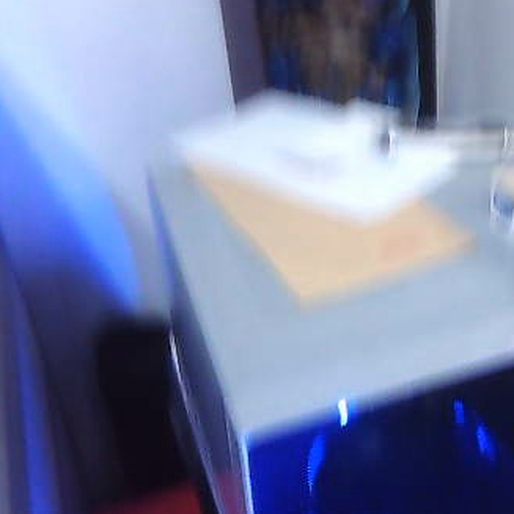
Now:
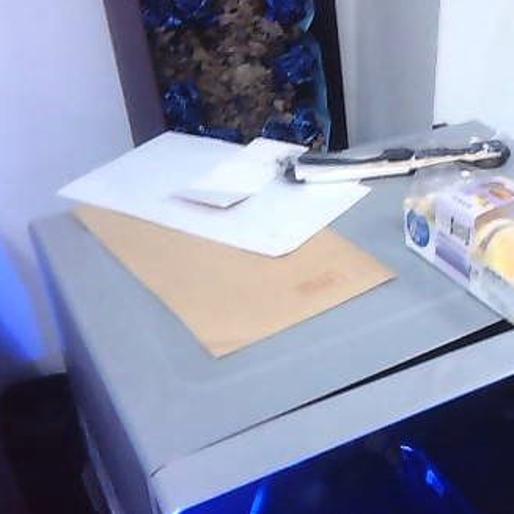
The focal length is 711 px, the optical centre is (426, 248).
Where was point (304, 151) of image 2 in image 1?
[396, 115]
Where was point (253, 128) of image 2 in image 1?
[347, 94]
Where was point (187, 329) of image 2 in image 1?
[284, 277]
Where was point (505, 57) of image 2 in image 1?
out of view
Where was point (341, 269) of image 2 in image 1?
[428, 233]
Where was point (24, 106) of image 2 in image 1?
[136, 62]
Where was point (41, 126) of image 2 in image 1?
[151, 82]
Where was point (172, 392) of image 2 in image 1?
[269, 333]
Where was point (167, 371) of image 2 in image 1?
[265, 314]
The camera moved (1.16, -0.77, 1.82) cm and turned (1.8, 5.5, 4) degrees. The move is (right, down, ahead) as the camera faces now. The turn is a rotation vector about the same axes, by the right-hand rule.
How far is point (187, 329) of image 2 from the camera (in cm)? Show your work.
In image 1: (284, 277)
Lens distortion: small
With the camera's turn undone = (284, 277) rotated by (-1.8, -5.5, -4) degrees = (214, 313)
Parallax in x = 214 - 187 = 27 px
Pixels from centre = 214 - 426 = -212 px
Depth = (focal length × move right - pixels from centre × move ahead) / parallax = (711 × 1.16 - (-212) × 1.82) / 27 = (824.76 - (-385.84)) / 27 = 1210.6 / 27 = 44.8 cm
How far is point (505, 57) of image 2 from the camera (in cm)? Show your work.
In image 1: out of view, so can't triangulate
Depth ≈ 88.3 cm
